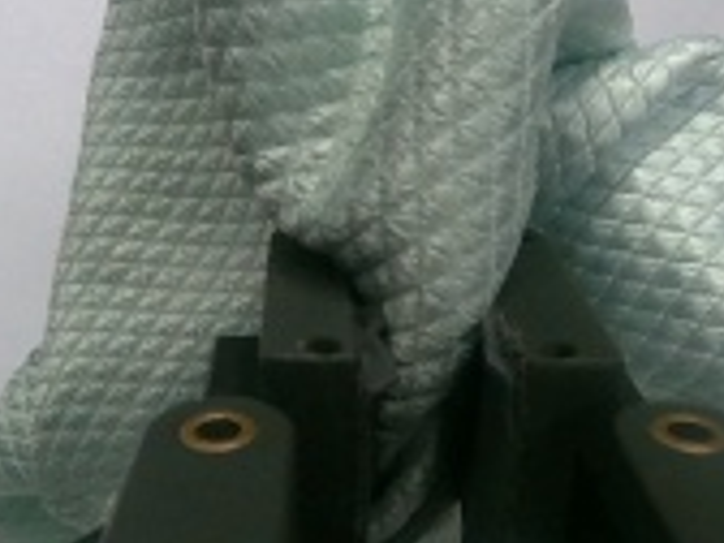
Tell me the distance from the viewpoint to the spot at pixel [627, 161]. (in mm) About 115mm
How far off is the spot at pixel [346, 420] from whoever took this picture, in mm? About 80mm
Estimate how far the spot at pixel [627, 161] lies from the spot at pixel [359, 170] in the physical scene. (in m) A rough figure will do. About 0.04m
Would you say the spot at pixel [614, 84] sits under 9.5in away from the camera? Yes
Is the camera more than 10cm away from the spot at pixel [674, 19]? Yes
